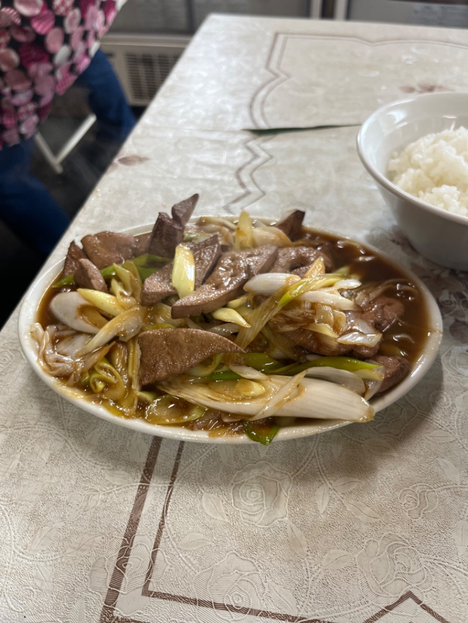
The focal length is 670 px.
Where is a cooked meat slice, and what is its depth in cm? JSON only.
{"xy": [178, 351], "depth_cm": 39.3}
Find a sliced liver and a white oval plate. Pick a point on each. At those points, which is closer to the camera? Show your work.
Sliced liver: pixel (226, 281), depth: about 42.6 cm
White oval plate: pixel (202, 434), depth: about 37.8 cm
Compare the depths: 37.8 < 42.6
Closer: white oval plate
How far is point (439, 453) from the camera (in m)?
0.406
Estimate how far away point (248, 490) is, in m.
0.393
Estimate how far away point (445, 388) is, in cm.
43.8
